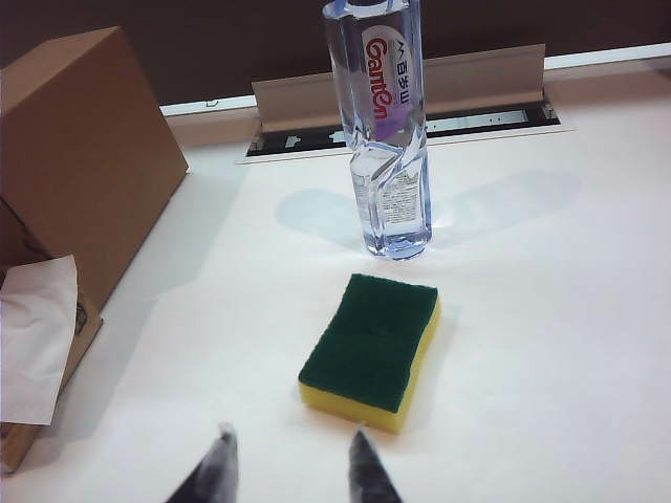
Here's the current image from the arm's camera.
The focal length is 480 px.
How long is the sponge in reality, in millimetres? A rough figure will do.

104 mm.

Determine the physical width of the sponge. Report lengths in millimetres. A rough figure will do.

68 mm.

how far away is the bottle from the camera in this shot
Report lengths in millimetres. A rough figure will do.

287 mm.

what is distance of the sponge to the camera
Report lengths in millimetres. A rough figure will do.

304 mm.

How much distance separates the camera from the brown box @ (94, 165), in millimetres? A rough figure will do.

428 mm.

